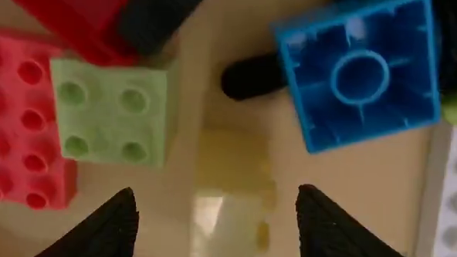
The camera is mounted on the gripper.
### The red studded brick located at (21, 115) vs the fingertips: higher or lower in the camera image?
Higher.

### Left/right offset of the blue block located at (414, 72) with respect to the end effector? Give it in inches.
1.9 inches to the right.

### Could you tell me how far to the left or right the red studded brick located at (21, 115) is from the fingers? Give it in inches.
2.6 inches to the left.

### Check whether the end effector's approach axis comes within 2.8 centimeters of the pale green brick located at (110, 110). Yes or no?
No.

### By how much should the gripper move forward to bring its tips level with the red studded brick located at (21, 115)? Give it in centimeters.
1.5 centimeters.

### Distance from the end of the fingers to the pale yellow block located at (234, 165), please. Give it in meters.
0.014 meters.

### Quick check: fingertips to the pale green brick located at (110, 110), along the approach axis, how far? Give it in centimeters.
0.6 centimeters.

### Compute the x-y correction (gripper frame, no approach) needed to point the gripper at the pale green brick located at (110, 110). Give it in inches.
1.2 inches to the left, 1.2 inches up.

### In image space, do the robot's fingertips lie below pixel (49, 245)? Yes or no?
No.

